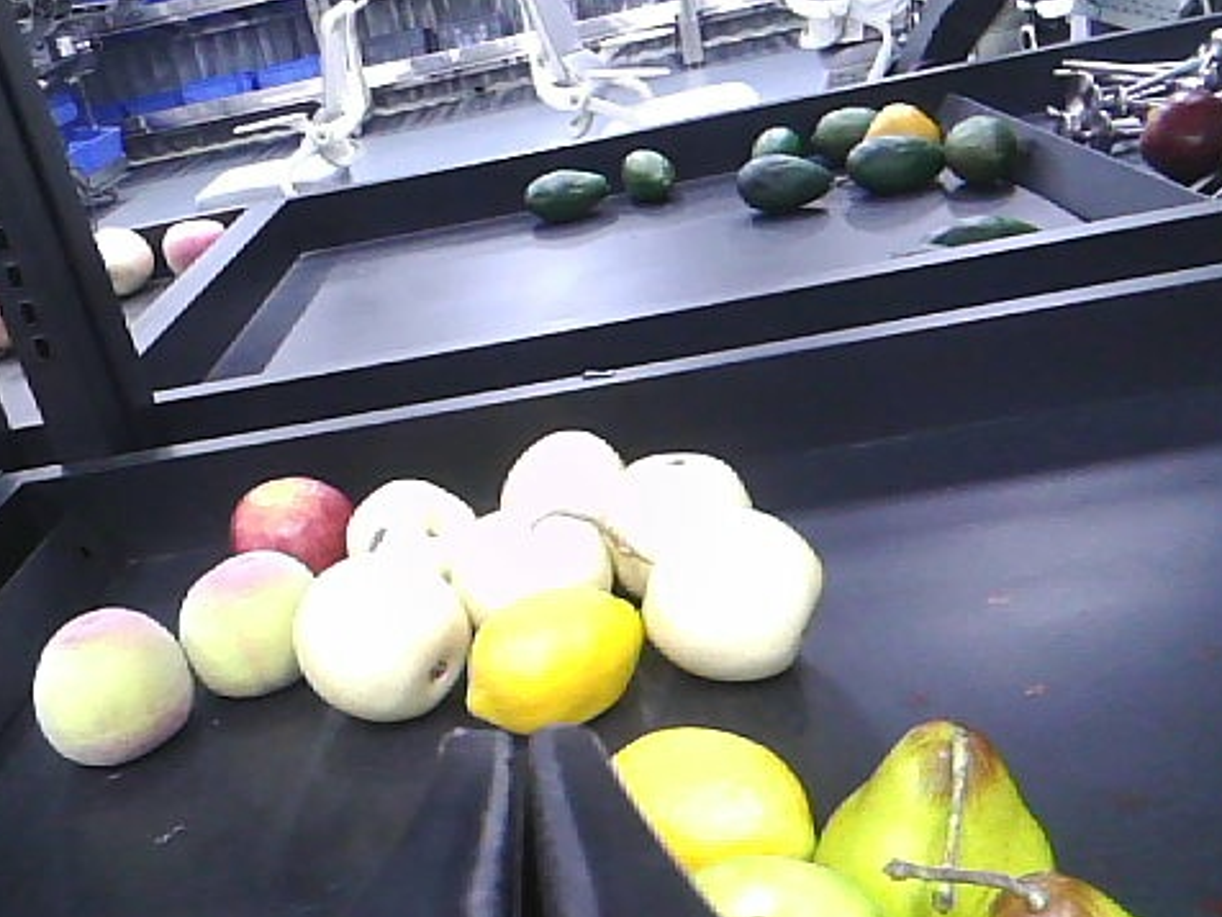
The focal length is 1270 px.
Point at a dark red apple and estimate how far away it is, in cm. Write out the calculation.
Location: (1187, 142)
Edge pixels: (1172, 101), (1207, 172)
Apparent size = sqrt((1207 - 1172)^2 + (172 - 101)^2) = 79 px
Actual size ≈ 7.1 cm
Distance from the camera = focal length * actual size / apparent size = 1270 * 7.1 / 79 = 114.1 cm
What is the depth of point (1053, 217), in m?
1.12
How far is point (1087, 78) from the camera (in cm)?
141.5
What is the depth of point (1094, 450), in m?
0.73
